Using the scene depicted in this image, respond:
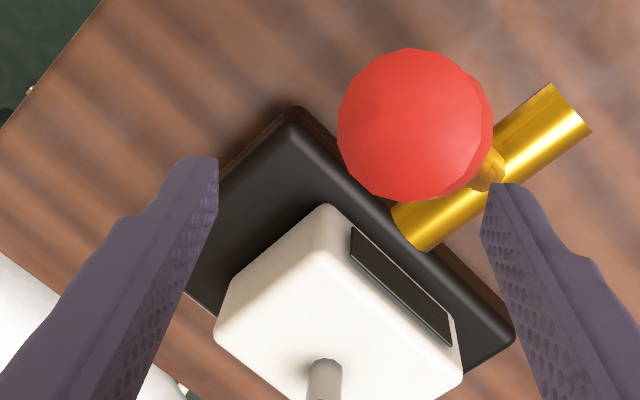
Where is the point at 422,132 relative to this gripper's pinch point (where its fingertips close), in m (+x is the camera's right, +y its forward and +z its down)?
(0.010, -0.058, -0.012)

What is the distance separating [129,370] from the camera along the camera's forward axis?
100 mm

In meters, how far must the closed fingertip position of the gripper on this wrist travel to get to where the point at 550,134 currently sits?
0.074

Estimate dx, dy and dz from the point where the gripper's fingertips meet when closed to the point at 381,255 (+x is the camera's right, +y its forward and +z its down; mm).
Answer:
(21, 122, 27)

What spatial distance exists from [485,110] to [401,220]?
10.7 centimetres

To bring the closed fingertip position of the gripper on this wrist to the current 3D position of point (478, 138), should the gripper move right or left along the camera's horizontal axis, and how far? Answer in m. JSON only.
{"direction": "right", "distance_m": 0.020}

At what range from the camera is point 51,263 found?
0.375 metres

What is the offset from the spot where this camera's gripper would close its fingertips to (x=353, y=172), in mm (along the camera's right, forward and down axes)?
(-2, -45, -5)

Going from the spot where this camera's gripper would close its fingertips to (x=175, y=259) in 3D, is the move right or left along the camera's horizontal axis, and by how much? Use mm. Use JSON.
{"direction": "left", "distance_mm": 38}

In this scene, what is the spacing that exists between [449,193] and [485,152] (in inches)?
0.42

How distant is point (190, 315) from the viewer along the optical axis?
38.6 cm

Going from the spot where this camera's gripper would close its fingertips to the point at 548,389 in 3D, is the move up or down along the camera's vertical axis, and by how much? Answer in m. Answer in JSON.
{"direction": "down", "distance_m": 0.035}

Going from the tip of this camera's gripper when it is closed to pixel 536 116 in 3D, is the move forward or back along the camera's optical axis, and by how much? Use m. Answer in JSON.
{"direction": "forward", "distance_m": 0.028}

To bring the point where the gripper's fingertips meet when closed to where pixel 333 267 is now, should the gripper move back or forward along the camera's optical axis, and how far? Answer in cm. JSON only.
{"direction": "forward", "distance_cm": 9.1}

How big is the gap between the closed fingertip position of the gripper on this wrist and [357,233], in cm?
11.8

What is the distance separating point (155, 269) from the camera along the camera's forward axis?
0.114 m

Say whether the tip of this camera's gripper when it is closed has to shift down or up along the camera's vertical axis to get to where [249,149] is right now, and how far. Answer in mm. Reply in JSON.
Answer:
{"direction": "up", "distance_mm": 25}

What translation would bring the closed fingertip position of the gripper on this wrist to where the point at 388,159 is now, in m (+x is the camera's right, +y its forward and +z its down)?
(0.004, -0.054, -0.007)

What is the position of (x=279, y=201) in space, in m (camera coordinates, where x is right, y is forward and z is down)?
(-0.020, 0.302, 0.001)

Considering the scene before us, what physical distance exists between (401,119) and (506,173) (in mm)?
105
